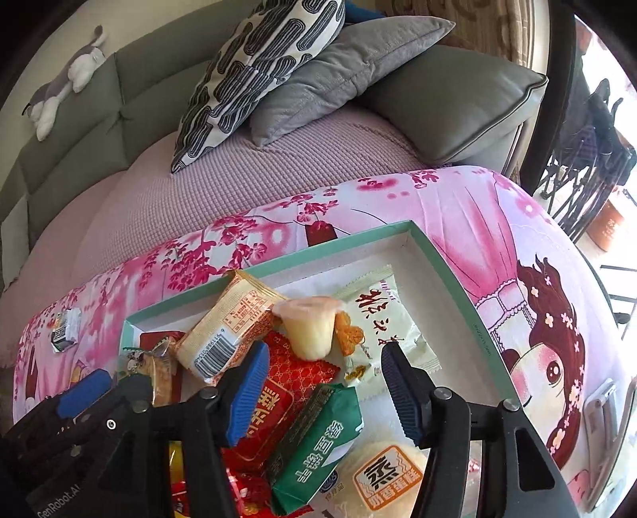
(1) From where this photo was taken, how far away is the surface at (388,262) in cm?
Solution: 20.6 centimetres.
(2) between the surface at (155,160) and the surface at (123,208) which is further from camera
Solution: The surface at (155,160).
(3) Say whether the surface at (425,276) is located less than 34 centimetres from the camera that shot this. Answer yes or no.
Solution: Yes.
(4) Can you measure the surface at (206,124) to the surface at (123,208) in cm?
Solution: 22.4 centimetres.
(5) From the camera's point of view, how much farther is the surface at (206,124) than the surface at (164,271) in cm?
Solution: 6.4 centimetres.
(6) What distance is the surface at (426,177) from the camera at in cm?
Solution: 26.5 centimetres.
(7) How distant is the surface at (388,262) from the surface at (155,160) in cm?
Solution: 57.0 centimetres.
